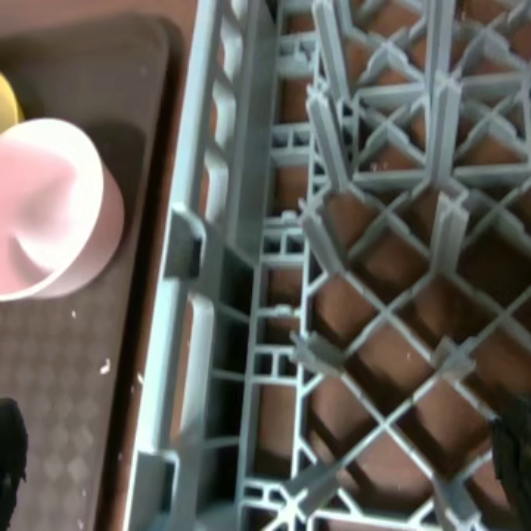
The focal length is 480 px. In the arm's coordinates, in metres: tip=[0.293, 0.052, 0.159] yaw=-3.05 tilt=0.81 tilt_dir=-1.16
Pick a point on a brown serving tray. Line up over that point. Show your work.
Brown serving tray: pixel (84, 68)
Going straight down, the gripper lands at: (353, 432)
Gap right in the picture: about -0.194 m
Gap up in the picture: about 0.271 m
Picture right, in the arm's axes = (cos(yaw), sin(yaw)) = (cos(-3.05), sin(-3.05)) = (-0.996, -0.091)
Picture up, in the arm's axes = (-sin(yaw), cos(yaw)) = (0.091, -0.996)
Move = gap right * picture right + gap up * picture up = -0.194 * (-0.996, -0.091) + 0.271 * (0.091, -0.996) = (0.218, -0.252) m
Goal = tip + move = (0.293, 0.052) + (0.218, -0.252) = (0.511, -0.200) m
Distance to move = sqrt(0.218^2 + (-0.252)^2) = 0.333 m
Lined up already (within 0.02 m)? 0.333 >= 0.02, so no
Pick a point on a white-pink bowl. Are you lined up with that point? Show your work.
White-pink bowl: pixel (36, 208)
Going straight down, the gripper lands at: (353, 432)
Gap right in the picture: about -0.213 m
Gap up in the picture: about 0.148 m
Picture right, in the arm's axes = (cos(yaw), sin(yaw)) = (cos(-3.05), sin(-3.05)) = (-0.996, -0.091)
Picture up, in the arm's axes = (-sin(yaw), cos(yaw)) = (0.091, -0.996)
Move = gap right * picture right + gap up * picture up = -0.213 * (-0.996, -0.091) + 0.148 * (0.091, -0.996) = (0.226, -0.128) m
Goal = tip + move = (0.293, 0.052) + (0.226, -0.128) = (0.519, -0.076) m
Distance to move = sqrt(0.226^2 + (-0.128)^2) = 0.260 m
Lined up (within 0.02 m)? 0.260 >= 0.02, so no
